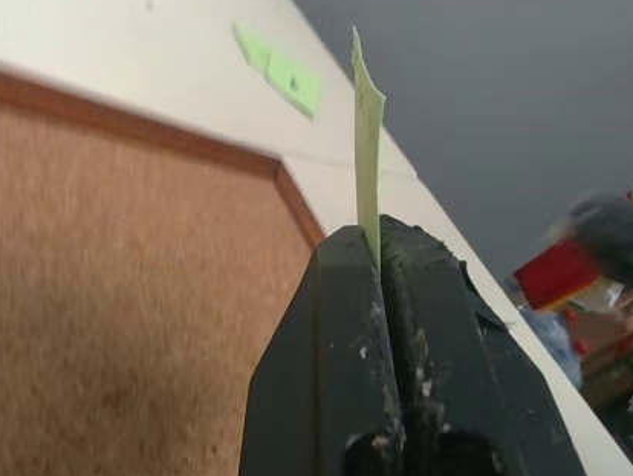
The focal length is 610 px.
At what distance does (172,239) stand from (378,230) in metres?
0.148

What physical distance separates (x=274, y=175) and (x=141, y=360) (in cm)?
16.5

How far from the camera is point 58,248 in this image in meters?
0.177

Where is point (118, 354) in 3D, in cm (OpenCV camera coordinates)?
(-5.5, 3.2, 17.0)

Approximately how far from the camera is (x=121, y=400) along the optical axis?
161mm

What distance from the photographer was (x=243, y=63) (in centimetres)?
44.1

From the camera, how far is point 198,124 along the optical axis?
0.317m

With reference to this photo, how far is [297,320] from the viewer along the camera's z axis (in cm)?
7.2

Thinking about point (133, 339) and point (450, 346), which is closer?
point (450, 346)

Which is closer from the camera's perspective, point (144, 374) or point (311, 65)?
point (144, 374)

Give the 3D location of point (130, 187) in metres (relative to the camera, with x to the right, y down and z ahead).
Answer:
(-0.069, -0.019, 0.221)

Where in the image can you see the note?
(366, 149)

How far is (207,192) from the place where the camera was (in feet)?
0.855

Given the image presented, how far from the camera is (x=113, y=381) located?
16.3 cm

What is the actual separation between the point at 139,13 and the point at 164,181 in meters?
0.168

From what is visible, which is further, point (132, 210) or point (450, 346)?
point (132, 210)

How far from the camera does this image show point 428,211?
588 millimetres

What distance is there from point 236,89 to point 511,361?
0.356 m
